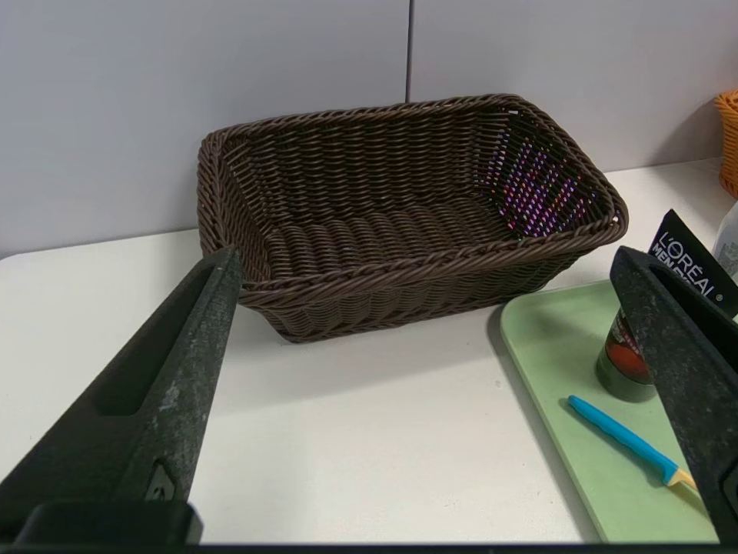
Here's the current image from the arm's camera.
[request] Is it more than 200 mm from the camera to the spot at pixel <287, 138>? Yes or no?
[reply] yes
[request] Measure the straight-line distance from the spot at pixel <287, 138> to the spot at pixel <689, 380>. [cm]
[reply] 38.5 cm
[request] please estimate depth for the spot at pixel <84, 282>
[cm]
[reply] 44.4 cm
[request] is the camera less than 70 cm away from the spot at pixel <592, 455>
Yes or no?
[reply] yes
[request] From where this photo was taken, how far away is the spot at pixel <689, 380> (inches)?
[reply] 3.5 in
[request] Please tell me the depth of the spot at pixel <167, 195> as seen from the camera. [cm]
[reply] 45.9 cm
